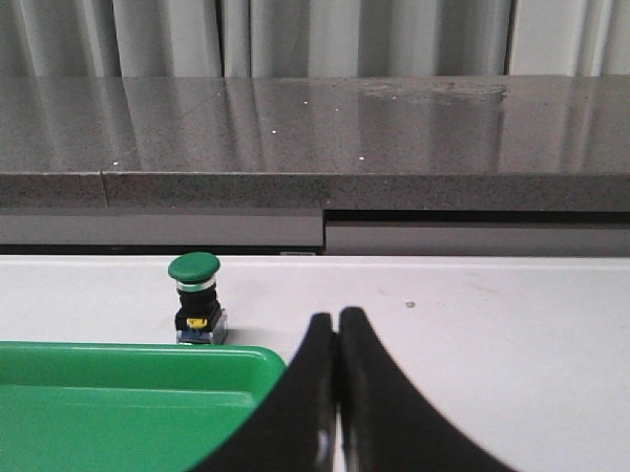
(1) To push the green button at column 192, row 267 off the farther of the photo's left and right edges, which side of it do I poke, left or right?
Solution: left
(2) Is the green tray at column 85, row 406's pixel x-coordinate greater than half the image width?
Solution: no
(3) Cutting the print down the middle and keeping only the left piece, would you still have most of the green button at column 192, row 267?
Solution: yes
